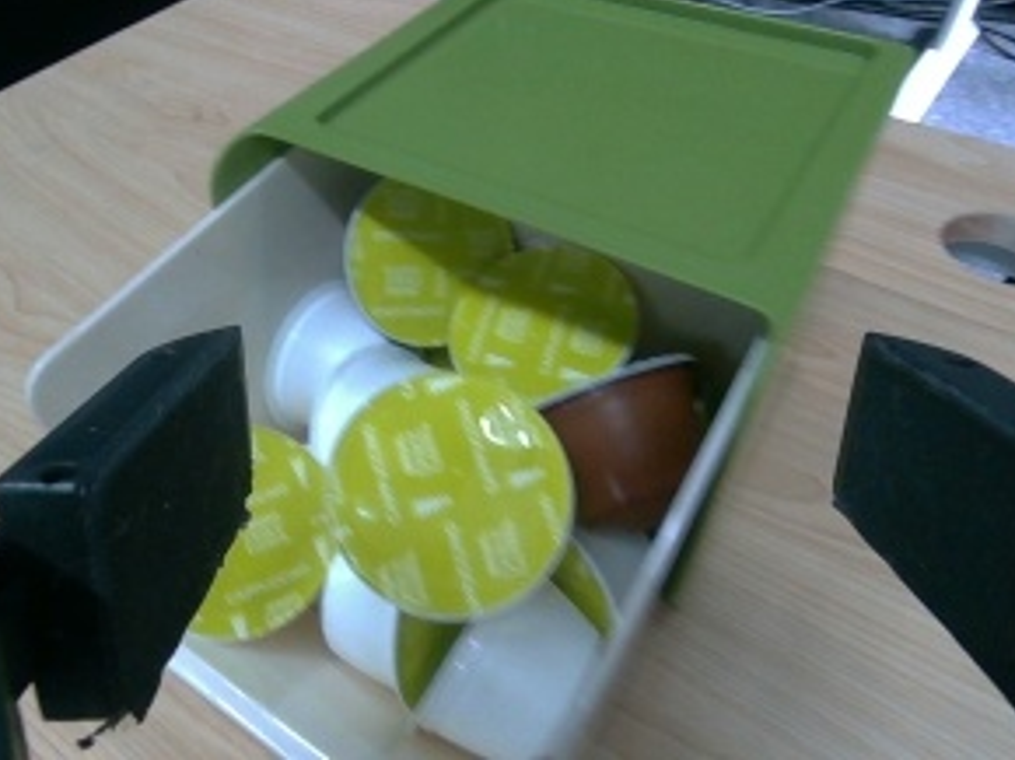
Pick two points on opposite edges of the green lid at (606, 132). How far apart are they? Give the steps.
Actual size ≈ 13.6 cm
Edge pixels: (341, 69), (848, 190)
Size in pixels = √((848 - 341)² + (190 - 69)²) = 521 px
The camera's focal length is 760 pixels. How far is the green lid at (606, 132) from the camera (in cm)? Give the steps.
Depth = focal length × actual size / size in pixels = 760 × 13.6 / 521 = 19.8 cm
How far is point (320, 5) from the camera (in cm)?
55.5
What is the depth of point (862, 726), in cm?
21.0
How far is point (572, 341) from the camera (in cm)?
20.9
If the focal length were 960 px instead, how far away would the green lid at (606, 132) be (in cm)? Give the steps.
Depth = focal length × actual size / size in pixels = 960 × 13.6 / 521 = 25.1 cm
